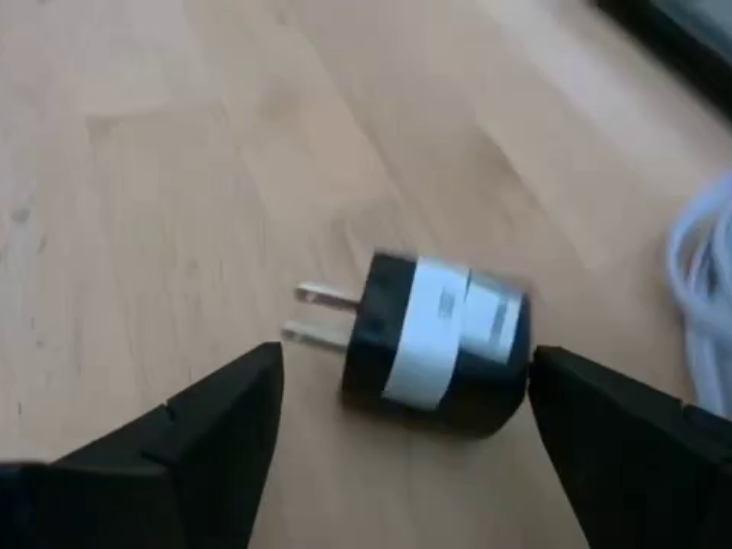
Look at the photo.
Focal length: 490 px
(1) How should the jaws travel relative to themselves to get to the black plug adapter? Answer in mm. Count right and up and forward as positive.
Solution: [6, 7, -7]
